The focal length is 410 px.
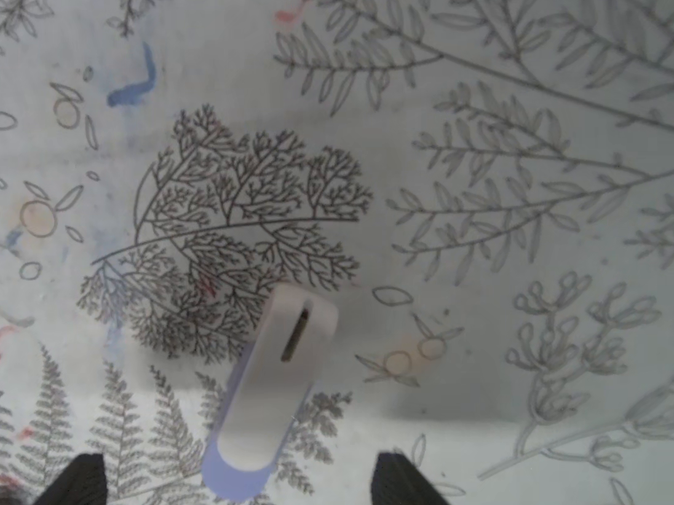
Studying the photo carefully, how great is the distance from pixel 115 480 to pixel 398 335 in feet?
0.305

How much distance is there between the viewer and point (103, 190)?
0.088m

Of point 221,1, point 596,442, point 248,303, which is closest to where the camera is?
point 221,1

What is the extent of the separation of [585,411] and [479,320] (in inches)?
1.44

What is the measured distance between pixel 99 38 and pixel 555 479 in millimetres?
154

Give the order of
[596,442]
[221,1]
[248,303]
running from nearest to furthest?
[221,1], [248,303], [596,442]

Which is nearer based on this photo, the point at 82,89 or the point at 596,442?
the point at 82,89

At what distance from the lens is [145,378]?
4.15 inches

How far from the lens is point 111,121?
84mm

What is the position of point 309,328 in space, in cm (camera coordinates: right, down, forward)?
(-0.8, 1.8, 10.6)

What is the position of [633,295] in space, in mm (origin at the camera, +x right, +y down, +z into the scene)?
(64, 9, 113)

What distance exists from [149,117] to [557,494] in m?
0.141

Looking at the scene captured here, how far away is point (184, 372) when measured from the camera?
106 mm

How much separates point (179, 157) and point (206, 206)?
0.49 inches

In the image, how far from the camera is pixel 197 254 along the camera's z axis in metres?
0.096

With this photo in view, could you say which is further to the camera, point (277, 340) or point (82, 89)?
point (277, 340)

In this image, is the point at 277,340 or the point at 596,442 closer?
the point at 277,340

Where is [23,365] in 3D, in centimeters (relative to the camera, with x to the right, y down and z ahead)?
(-8.7, 3.0, 10.0)

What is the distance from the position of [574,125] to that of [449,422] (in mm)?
72

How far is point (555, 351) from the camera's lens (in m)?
0.116

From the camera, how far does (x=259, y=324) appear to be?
0.342 ft

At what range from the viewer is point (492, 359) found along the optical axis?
115 mm

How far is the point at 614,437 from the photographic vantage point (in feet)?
0.414
